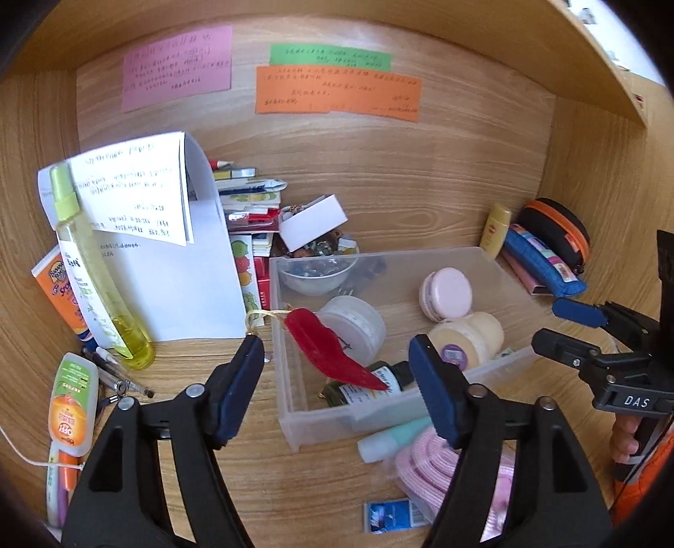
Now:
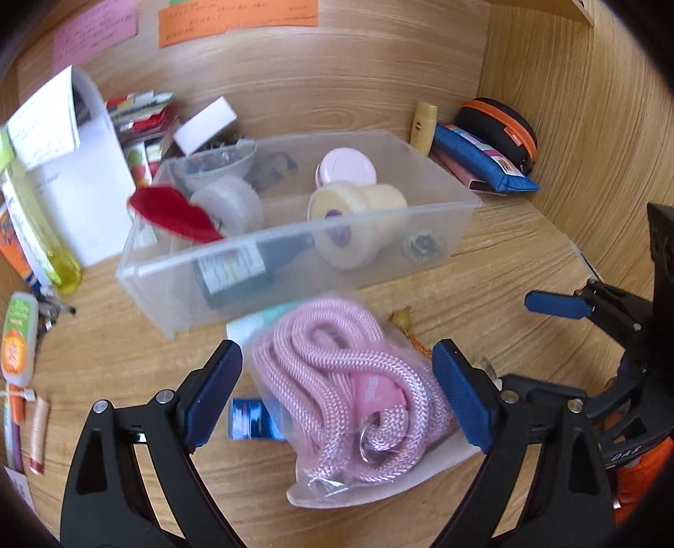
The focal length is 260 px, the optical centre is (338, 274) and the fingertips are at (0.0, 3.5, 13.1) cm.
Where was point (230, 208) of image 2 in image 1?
[363, 337]
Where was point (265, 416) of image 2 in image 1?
[388, 513]
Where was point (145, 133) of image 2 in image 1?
[255, 226]
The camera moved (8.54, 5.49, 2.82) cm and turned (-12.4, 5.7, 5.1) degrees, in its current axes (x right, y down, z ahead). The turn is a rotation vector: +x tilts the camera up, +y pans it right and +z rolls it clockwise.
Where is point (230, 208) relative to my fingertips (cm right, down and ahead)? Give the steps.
Same point in image 1: (363, 337)
Lens distortion: too large to triangulate
Depth: about 18.2 cm
Right of the camera: about -8.3 cm
Down from the camera: about -5.0 cm
From the fingertips = (right, down, depth) - fingertips = (-8.3, -5.0, 18.2) - (0.0, 3.5, 13.1) = (-8.3, -8.5, 5.1) cm
Would the fingertips close on that exact spot? no
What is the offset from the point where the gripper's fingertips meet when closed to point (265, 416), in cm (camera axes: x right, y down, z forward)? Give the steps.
Same point in image 1: (388, 513)
Lens distortion: too large to triangulate
Depth: about 13.2 cm
Right of the camera: about -4.3 cm
Down from the camera: about 8.3 cm
From the fingertips = (right, down, depth) - fingertips = (-4.3, 8.3, 13.2) - (0.0, 3.5, 13.1) = (-4.3, 4.8, 0.1) cm
Would the fingertips close on that exact spot? no
